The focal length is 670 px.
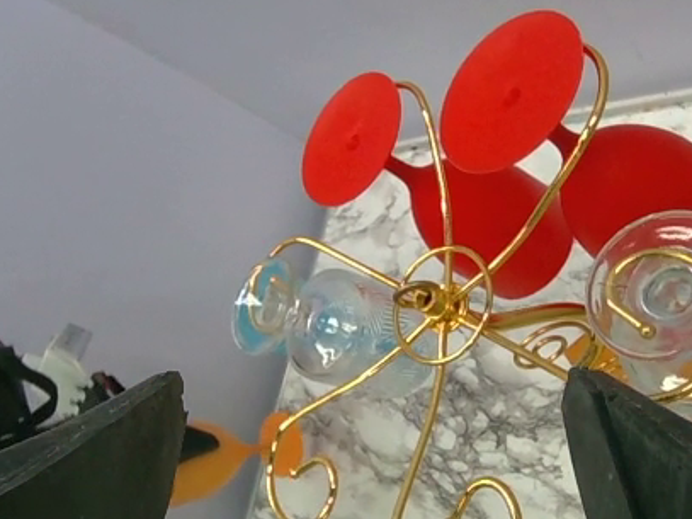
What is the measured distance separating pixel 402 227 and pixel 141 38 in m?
0.38

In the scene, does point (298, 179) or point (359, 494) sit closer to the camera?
point (359, 494)

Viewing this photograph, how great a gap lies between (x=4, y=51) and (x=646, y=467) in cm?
80.7

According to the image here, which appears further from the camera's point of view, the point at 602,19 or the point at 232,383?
the point at 232,383

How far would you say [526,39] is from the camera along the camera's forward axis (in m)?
0.28

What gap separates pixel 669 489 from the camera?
0.290ft

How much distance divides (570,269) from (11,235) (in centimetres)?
58.9

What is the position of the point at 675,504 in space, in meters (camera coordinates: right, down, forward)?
(0.045, 0.034, 0.086)

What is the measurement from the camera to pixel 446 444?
0.67 m

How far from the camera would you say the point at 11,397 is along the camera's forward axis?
52.3 centimetres

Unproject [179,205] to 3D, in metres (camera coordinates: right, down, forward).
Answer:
(-0.210, -0.068, 0.873)

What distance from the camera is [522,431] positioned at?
609mm

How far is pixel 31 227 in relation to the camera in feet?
2.50

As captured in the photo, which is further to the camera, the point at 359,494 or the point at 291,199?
the point at 291,199

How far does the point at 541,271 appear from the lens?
420 millimetres

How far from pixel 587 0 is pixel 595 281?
397mm

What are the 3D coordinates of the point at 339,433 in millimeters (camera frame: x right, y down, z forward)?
(-8, 208, 792)

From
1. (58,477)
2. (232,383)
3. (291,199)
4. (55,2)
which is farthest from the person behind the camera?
(291,199)

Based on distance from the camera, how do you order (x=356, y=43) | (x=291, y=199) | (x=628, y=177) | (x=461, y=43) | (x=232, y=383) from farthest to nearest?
1. (x=291, y=199)
2. (x=232, y=383)
3. (x=356, y=43)
4. (x=461, y=43)
5. (x=628, y=177)

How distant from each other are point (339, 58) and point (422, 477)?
1.509 feet

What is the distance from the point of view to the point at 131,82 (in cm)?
83.5

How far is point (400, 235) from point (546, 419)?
0.32 meters

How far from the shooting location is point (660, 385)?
0.21m
